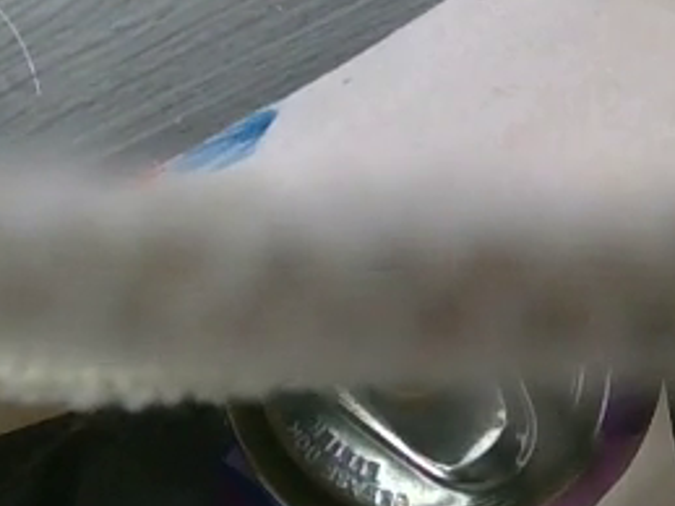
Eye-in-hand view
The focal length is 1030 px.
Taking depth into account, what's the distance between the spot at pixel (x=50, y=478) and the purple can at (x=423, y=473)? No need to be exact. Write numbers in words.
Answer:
Two inches
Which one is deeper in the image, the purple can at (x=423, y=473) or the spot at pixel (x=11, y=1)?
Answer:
The spot at pixel (x=11, y=1)
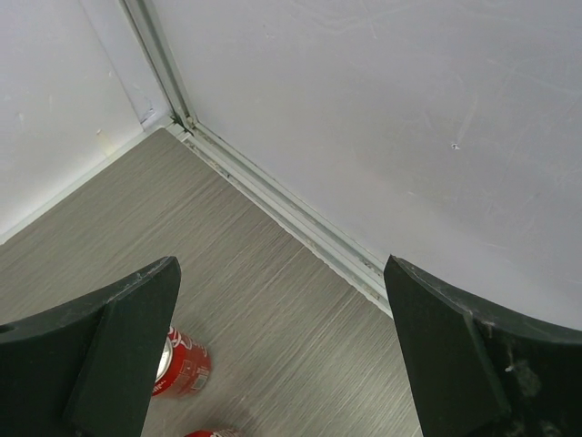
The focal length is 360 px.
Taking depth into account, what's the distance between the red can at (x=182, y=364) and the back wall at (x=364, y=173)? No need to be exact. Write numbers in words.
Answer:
Ten inches
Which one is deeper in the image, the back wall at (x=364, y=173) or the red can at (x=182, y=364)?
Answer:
The back wall
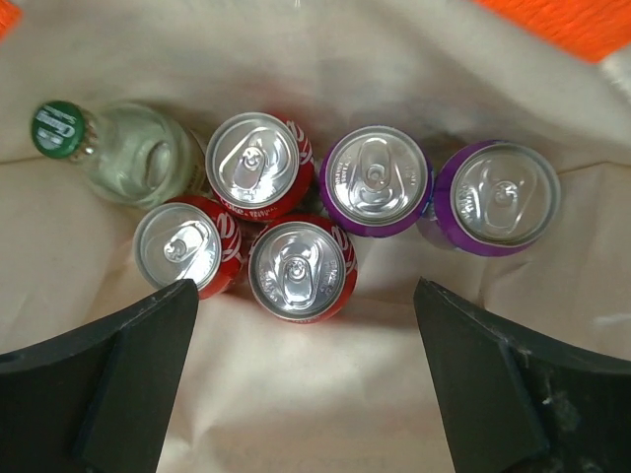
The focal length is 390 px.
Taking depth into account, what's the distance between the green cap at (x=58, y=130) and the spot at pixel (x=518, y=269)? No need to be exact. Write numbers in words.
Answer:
Eleven inches
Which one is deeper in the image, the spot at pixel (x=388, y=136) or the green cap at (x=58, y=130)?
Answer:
The spot at pixel (x=388, y=136)
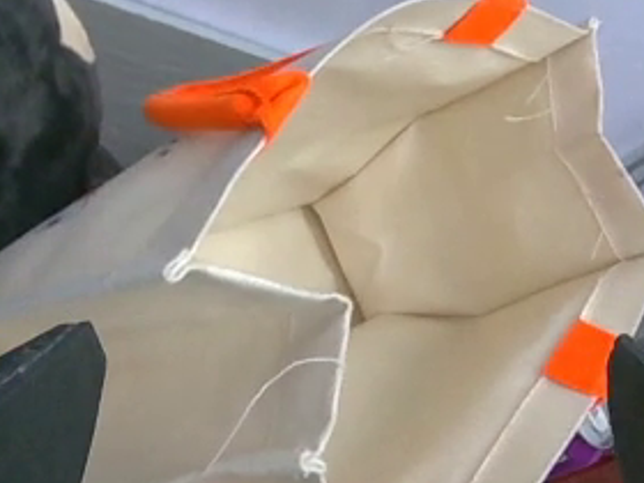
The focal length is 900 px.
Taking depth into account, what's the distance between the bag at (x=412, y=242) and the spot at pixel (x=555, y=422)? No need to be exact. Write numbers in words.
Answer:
Eight inches
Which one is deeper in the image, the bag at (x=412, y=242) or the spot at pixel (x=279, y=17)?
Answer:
The spot at pixel (x=279, y=17)
